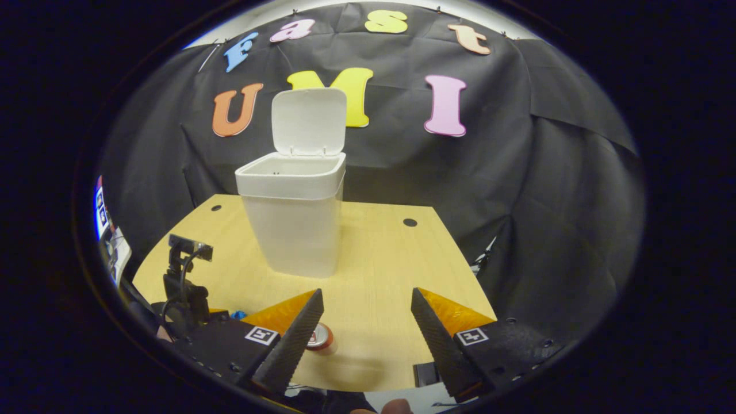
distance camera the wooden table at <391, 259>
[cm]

50.1

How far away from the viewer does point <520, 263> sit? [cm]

58.9

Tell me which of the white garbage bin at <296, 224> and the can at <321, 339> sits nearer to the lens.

can

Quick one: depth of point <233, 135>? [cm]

59.7

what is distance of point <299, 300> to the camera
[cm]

11.9

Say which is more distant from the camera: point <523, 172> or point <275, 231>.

point <523, 172>

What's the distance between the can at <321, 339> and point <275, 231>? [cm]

24.3

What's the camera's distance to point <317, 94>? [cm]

32.2

